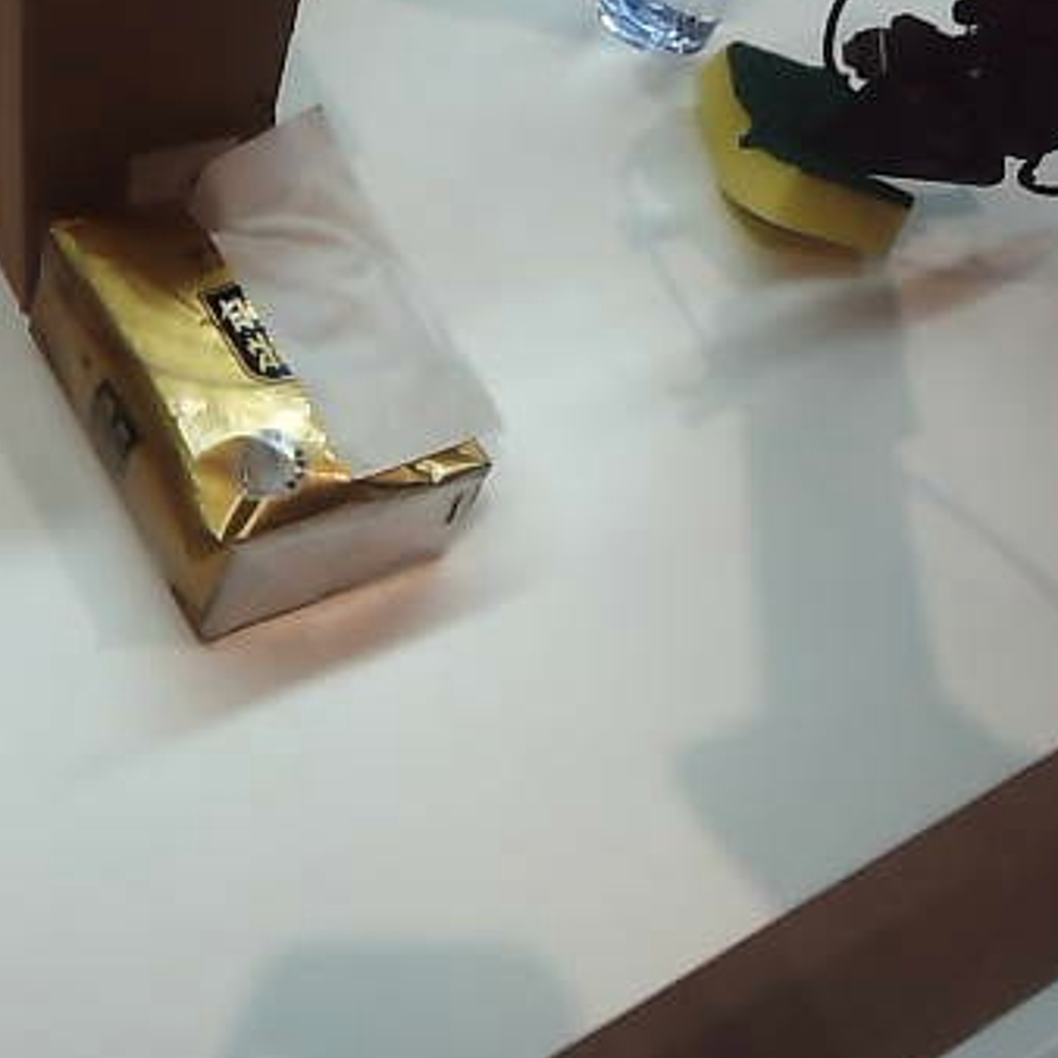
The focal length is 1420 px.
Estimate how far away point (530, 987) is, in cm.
43.6
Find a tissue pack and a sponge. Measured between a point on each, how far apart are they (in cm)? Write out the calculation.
Tissue pack: pixel (208, 430), depth: about 43.5 cm
Sponge: pixel (765, 101), depth: about 60.7 cm
Gap in the image plane: about 27.0 cm
Depth gap = 60.7 - 43.5 = 17.2 cm
Distance = sqrt(gap in the image plane^2 + depth gap^2) = sqrt(27.0^2 + 17.2^2) = 32.0 cm
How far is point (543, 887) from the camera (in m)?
0.453
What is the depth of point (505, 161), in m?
0.614
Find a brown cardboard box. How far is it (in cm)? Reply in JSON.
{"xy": [82, 7], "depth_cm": 40.8}
